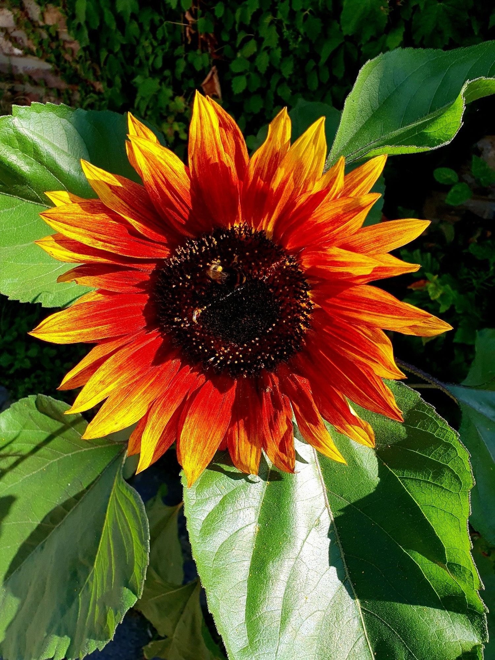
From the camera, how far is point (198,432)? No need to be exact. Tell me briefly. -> Somewhere near 12 in.
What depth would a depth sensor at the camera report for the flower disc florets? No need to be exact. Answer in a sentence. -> It's about 13 in away.
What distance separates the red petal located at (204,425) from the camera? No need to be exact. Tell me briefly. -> 12 in from the camera.
